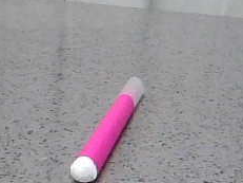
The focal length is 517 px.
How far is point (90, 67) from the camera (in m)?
0.45
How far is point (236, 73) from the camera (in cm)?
47.3
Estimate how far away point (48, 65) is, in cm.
44.2
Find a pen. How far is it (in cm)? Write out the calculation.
Location: (107, 131)
Endpoints: (98, 123), (119, 137)
Apparent size = sqrt((119 - 98)^2 + (137 - 123)^2) = 25 px
Actual size ≈ 1.6 cm
Distance = focal length * actual size / apparent size = 517 * 1.6 / 25 = 33.1 cm
